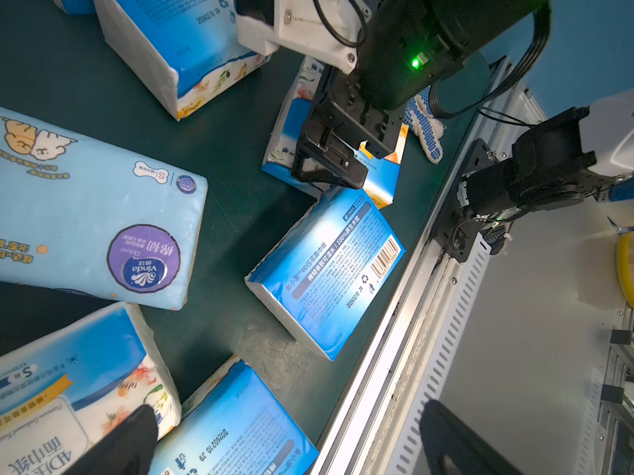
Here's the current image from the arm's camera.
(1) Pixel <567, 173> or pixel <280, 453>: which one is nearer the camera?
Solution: pixel <280, 453>
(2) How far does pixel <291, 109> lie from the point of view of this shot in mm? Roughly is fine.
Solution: 262 millimeters
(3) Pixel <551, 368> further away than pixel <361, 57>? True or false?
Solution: true
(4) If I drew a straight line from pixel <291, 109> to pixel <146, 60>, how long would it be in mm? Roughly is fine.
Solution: 125 millimeters
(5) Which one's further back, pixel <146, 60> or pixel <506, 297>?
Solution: pixel <506, 297>
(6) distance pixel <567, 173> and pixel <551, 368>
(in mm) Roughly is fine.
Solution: 356 millimeters
